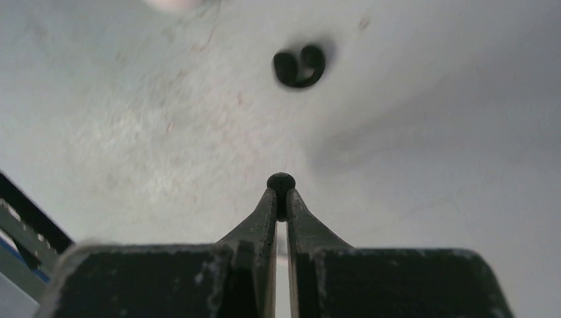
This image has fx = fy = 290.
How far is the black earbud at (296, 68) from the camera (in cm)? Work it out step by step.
True size ≈ 2.5 cm
Opposite edges: (276, 73), (325, 62)
Apparent size = sqrt((325 - 276)^2 + (73 - 62)^2) = 50 px
Distance from the camera = focal length * true size / apparent size = 290 * 2.5 / 50 = 14.5 cm
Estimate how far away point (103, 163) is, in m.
0.22
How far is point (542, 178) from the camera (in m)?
0.15
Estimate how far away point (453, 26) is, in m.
0.13
